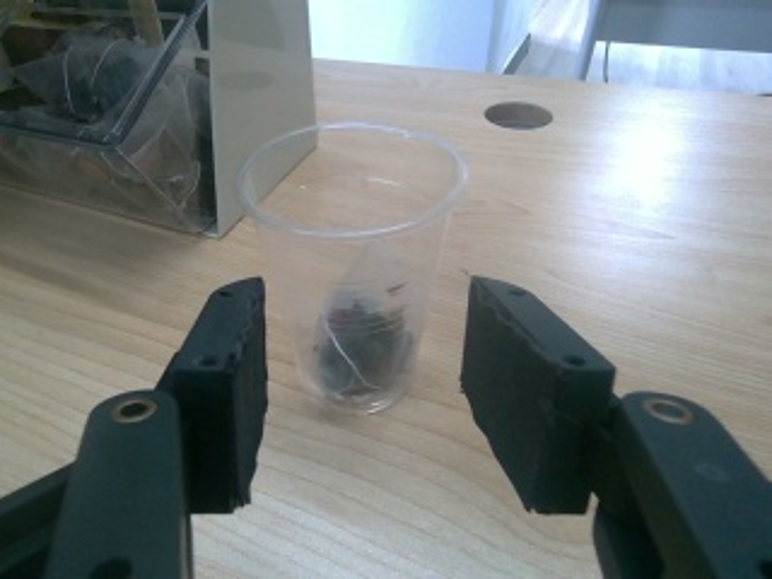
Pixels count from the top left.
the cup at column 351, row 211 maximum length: 4 in
